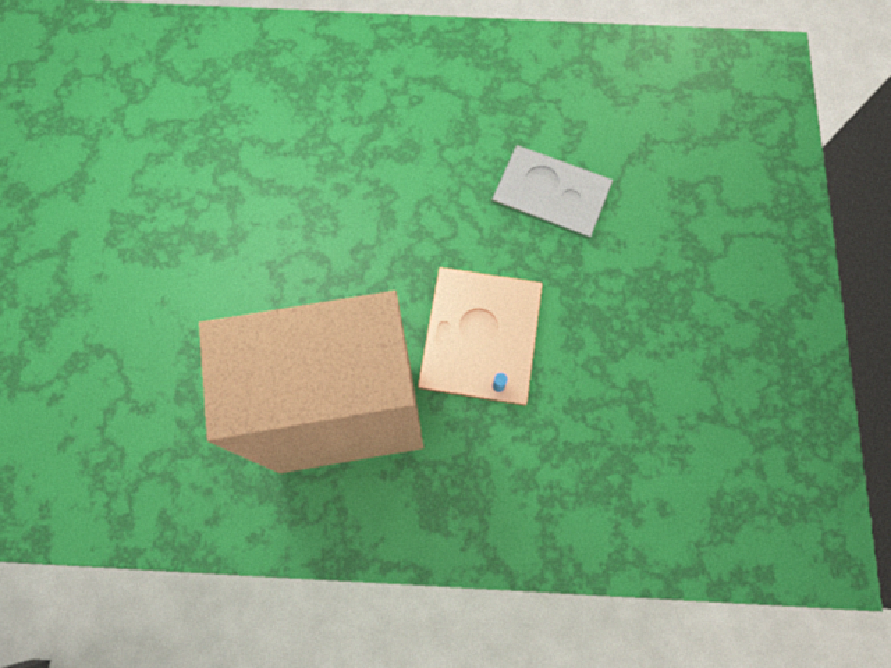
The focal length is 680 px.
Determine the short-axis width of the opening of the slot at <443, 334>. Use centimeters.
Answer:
1.6
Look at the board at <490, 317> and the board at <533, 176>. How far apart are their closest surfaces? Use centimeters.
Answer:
7.8
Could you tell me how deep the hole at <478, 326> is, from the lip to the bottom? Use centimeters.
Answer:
0.6
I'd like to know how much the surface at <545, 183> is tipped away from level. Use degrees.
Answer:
0
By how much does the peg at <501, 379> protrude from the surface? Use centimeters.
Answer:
3.2
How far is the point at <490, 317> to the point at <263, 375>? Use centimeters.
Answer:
32.8
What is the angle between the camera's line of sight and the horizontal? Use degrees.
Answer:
73
